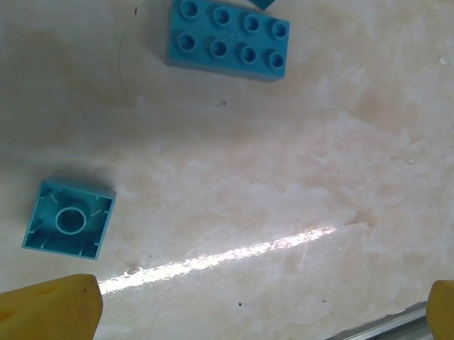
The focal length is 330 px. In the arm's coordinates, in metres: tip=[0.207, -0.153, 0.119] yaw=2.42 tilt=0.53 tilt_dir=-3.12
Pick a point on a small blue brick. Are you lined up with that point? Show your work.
Small blue brick: at (218, 38)
Spot straight below the gripper: (190, 214)
Gap right in the image ≈ 0.012 m
Gap up in the image ≈ 0.096 m
Image right, in the arm's axes = (cos(yaw), sin(yaw)) = (cos(2.42), sin(2.42)) = (-0.751, 0.661)
Image up, in the arm's axes = (-sin(yaw), cos(yaw)) = (-0.661, -0.751)
Move = gap right · image right + gap up · image up = 0.012 · (-0.751, 0.661) + 0.096 · (-0.661, -0.751) = (-0.072, -0.064) m
New position = tip + move = (0.207, -0.153) + (-0.072, -0.064) = (0.135, -0.217) m
Distance to move = √((-0.072)² + (-0.064)²) = 0.096 m
Lined up (within 0.02 m)? 0.096 ≥ 0.02, so no
